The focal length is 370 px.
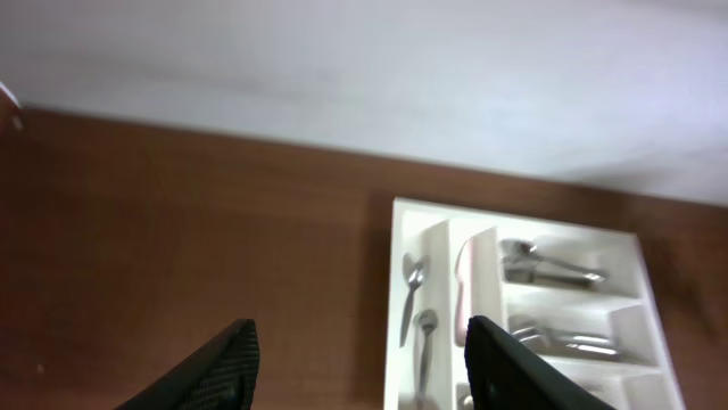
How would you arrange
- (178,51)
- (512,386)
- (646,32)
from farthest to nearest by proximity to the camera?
(178,51), (646,32), (512,386)

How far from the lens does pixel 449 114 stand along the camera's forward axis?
1.954ft

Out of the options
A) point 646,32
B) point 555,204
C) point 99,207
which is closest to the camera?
point 646,32

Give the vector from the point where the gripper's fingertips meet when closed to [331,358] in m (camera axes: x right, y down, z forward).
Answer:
(-0.047, 0.183, 0.430)

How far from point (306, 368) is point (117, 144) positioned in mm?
484

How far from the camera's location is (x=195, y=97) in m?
0.590

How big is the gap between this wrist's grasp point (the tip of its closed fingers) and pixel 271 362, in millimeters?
471

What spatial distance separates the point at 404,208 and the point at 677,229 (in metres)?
0.580

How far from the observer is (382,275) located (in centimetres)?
59.2

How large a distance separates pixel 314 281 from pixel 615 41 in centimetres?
52.2

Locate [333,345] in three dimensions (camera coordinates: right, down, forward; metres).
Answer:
(-0.045, 0.202, 0.533)

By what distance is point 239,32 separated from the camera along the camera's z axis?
0.481 metres

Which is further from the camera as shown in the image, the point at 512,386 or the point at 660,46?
the point at 660,46

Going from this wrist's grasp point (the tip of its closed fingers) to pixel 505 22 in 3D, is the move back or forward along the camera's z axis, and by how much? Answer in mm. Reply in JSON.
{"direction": "forward", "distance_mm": 352}

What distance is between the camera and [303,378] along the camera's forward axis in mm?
507

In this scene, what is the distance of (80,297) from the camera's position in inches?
19.95

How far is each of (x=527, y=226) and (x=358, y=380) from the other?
373 millimetres

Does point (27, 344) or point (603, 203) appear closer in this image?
point (27, 344)

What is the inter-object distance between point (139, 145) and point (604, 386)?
2.801ft

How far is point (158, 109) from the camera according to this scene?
0.617 meters

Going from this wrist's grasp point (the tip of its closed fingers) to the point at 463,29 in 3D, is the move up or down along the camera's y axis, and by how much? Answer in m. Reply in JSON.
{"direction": "up", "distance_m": 0.255}

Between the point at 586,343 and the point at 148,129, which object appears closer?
the point at 586,343

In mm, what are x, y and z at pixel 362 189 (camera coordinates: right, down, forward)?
(-5, -29, 656)

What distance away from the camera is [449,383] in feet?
1.613

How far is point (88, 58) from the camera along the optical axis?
0.532 metres

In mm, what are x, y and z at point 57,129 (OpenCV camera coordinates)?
(-516, -128, 613)

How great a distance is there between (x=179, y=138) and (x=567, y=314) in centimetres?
72.6
